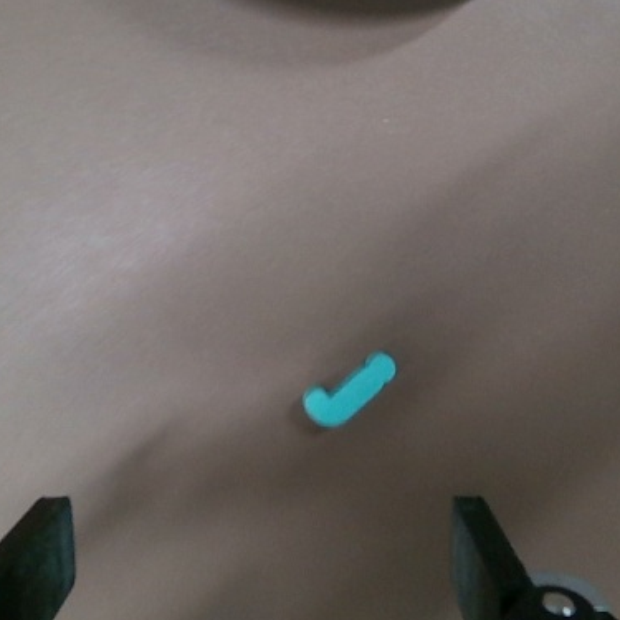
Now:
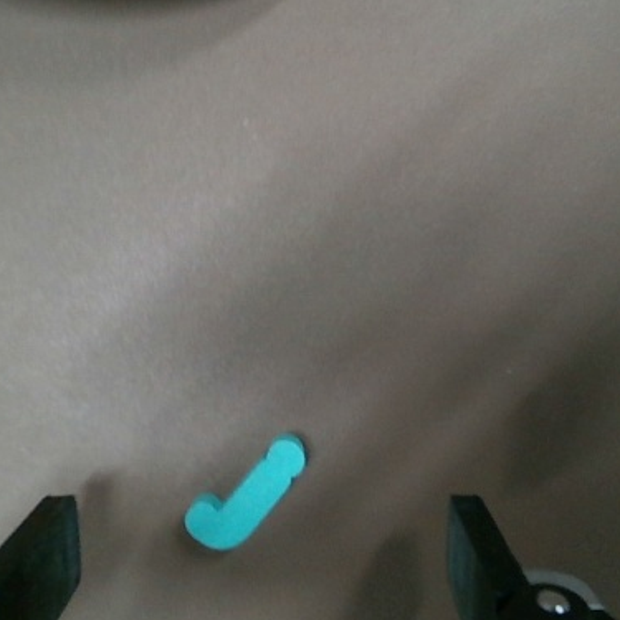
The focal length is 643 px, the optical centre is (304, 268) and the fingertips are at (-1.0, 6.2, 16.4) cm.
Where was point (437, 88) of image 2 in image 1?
[523, 120]
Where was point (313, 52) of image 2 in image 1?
[441, 77]
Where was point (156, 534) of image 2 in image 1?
[272, 413]
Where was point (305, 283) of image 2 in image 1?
[408, 245]
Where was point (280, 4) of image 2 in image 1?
[424, 35]
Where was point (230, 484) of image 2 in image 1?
[336, 382]
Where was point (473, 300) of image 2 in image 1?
[522, 278]
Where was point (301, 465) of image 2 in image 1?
[392, 374]
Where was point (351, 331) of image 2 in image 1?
[436, 285]
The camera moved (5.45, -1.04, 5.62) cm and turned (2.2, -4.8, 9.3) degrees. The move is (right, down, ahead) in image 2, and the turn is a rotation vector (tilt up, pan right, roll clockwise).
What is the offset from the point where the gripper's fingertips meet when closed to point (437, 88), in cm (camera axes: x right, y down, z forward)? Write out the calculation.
Same point in image 1: (523, 120)
Lens distortion: small
Corrected for the turn = (523, 120) rotated by (-2.2, 4.8, -9.3) degrees = (557, 103)
Shift in x = 557 - 437 = 120 px
Pixels from centre = 557 - 304 = 253 px
Depth = (focal length · move right - pixels from centre · move ahead) / shift = (643 · 5.45 - 253 · 5.62) / 120 = (3504.35 - 1421.86) / 120 = 2082.49 / 120 = 17.4 cm
Right of the camera = (x - centre x) · depth / focal length = (437 - 304) · 17.4 / 643 = 3.6 cm
Down from the camera = (y - centre y) · depth / focal length = (88 - 268) · 17.4 / 643 = -4.9 cm
From the fingertips = (right, down, depth) - fingertips = (3.6, -4.9, 17.4) - (-1.0, 6.2, 16.4) = (4.6, -11.1, 1.0) cm
If I closed now, would that point be between the fingertips? no
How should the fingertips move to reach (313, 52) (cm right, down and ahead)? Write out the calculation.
Same point in image 1: (441, 77)
Lens distortion: small
Corrected for the turn = (441, 77) rotated by (-2.2, 4.8, -9.3) degrees = (465, 76)
Shift in x = 465 - 313 = 152 px
Pixels from centre = 465 - 304 = 161 px
Depth = (focal length · move right - pixels from centre · move ahead) / shift = (643 · 5.45 - 161 · 5.62) / 152 = (3504.35 - 904.82) / 152 = 2599.53 / 152 = 17.1 cm
Right of the camera = (x - centre x) · depth / focal length = (313 - 304) · 17.1 / 643 = 0.2 cm
Down from the camera = (y - centre y) · depth / focal length = (52 - 268) · 17.1 / 643 = -5.7 cm
From the fingertips = (right, down, depth) - fingertips = (0.2, -5.7, 17.1) - (-1.0, 6.2, 16.4) = (1.2, -11.9, 0.7) cm
If I closed now, would that point be between the fingertips? no
